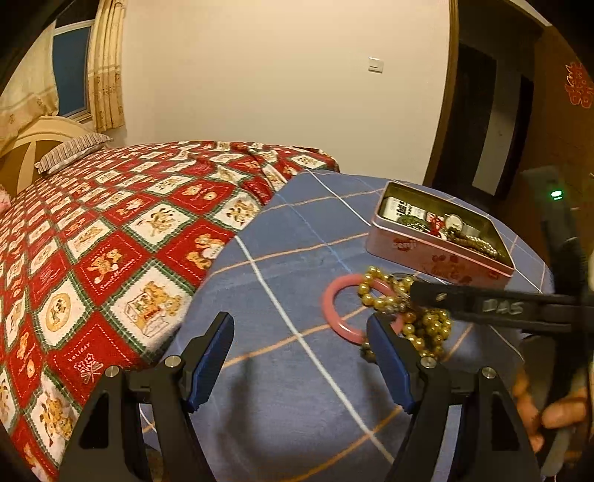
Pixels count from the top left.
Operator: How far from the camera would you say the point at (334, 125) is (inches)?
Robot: Its depth is about 50.5 in.
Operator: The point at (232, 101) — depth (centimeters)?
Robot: That's 135.2 cm.
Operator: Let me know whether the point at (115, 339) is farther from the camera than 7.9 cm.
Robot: yep
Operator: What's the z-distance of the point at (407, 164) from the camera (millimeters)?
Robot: About 1269 mm.
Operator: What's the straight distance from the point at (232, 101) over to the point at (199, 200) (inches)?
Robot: I'd say 59.4 in.
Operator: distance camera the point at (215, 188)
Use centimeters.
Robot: The camera is 35.4 cm from the point at (215, 188).
